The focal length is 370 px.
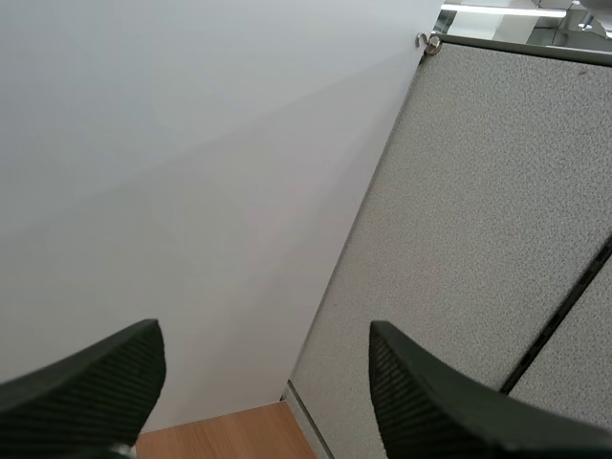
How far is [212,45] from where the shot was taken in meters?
0.342

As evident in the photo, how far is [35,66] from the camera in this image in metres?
0.288

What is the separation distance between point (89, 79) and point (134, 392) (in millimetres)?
307

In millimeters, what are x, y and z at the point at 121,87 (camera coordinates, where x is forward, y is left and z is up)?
(323, 164, 128)

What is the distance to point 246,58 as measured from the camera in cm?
36.2

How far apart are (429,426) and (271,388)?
63.7cm

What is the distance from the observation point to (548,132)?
0.344 metres

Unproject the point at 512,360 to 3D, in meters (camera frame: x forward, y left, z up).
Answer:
(0.366, -0.203, -0.127)

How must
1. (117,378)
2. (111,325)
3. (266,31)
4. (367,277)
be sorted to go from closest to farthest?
(117,378), (266,31), (111,325), (367,277)

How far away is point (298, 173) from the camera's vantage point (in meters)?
0.460

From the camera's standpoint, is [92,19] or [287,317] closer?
[92,19]

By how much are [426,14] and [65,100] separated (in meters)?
0.391

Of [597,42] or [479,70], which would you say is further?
[597,42]

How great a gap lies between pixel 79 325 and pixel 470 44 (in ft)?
1.785

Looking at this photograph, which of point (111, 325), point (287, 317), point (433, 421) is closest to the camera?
point (433, 421)

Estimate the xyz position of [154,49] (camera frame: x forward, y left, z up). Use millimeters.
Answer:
(321, 135, 161)

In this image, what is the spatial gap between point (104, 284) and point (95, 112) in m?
0.188

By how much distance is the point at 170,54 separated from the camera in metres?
0.330

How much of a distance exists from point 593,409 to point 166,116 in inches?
18.31

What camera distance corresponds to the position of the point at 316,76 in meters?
0.406

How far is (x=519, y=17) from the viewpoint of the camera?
3237 millimetres

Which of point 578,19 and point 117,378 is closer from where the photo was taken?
point 117,378

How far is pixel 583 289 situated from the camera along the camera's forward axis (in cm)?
32.0
